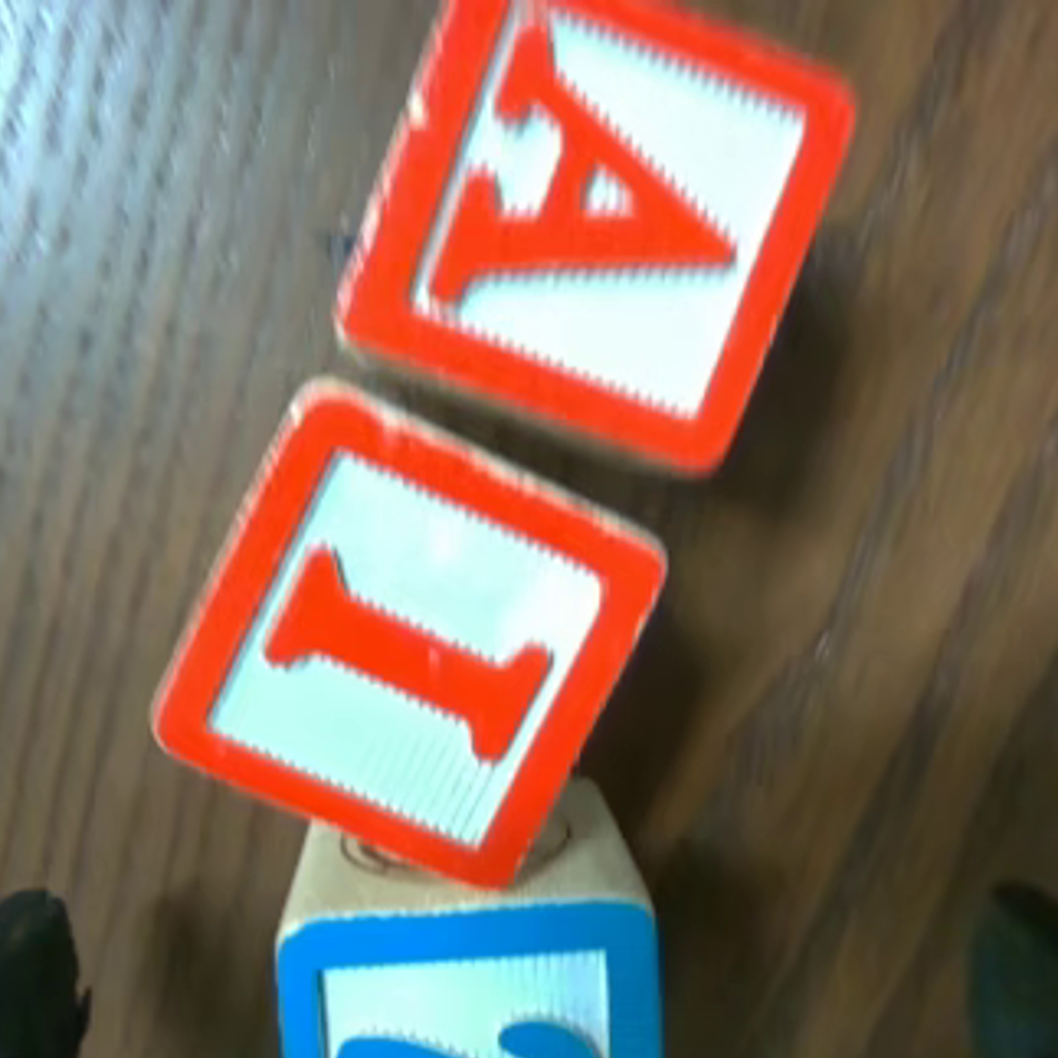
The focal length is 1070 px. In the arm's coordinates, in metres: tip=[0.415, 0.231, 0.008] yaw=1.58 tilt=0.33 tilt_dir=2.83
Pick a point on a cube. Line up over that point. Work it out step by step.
Cube: at (466, 997)
Spot straight below the gripper: (502, 974)
Error right in the image: about -0.004 m
Error up in the image: about 0.004 m
Image right, in the arm's axes = (cos(yaw), sin(yaw)) = (cos(1.58), sin(1.58)) = (-0.009, 1.000)
Image up, in the arm's axes = (-sin(yaw), cos(yaw)) = (-1.000, -0.009)
Move = error right * image right + error up * image up = -0.004 * (-0.009, 1.000) + 0.004 * (-1.000, -0.009) = (-0.004, -0.004) m
Target = tip + move = (0.415, 0.231) + (-0.004, -0.004) = (0.411, 0.227) m
Length of the move = sqrt((-0.004)^2 + (-0.004)^2) = 0.006 m
Lined up to begin with (within 0.02 m)? 0.006 < 0.02, so yes
